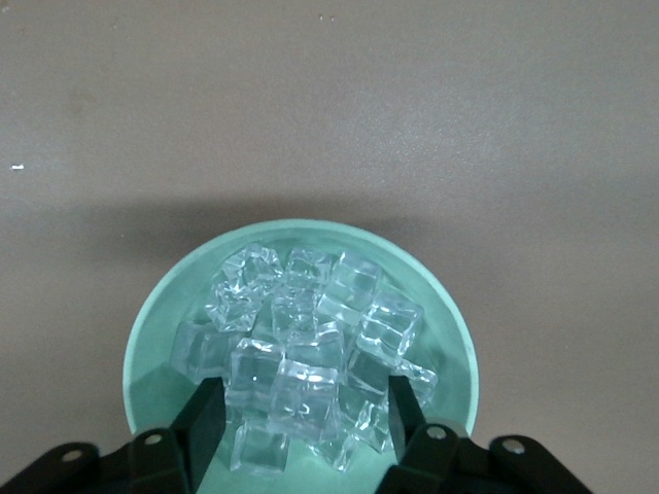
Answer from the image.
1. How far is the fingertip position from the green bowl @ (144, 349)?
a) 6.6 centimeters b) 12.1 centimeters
a) 6.6 centimeters
